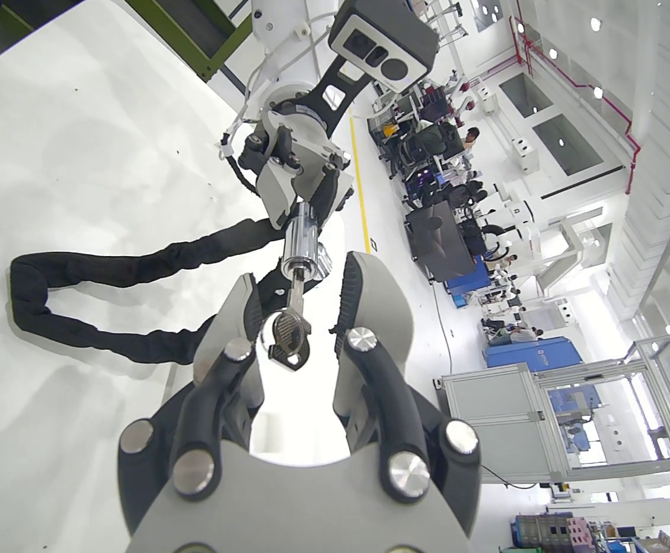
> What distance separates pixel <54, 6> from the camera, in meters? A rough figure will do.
0.69 m
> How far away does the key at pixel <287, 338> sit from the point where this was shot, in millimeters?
116 mm
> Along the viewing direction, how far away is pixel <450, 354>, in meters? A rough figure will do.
3.93 m
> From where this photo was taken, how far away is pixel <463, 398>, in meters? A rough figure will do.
2.80 m
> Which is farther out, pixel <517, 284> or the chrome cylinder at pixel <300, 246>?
Pixel <517, 284>
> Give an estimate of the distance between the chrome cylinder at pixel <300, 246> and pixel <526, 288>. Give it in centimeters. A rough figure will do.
651 cm
